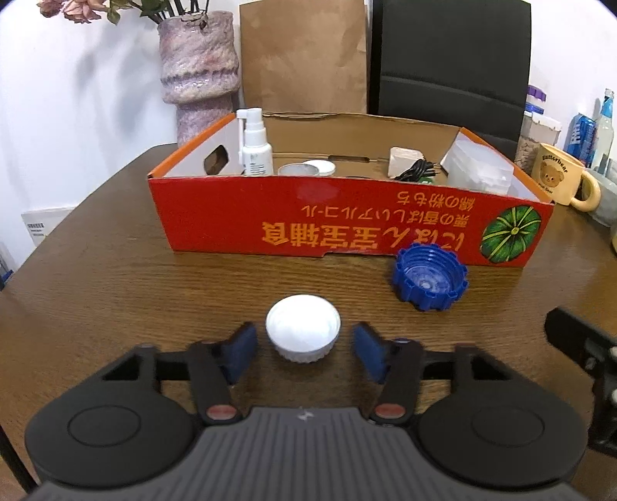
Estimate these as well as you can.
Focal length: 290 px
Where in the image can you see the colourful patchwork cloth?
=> no colourful patchwork cloth in this image
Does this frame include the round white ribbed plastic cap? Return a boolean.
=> true
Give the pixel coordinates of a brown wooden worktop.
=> (116, 285)
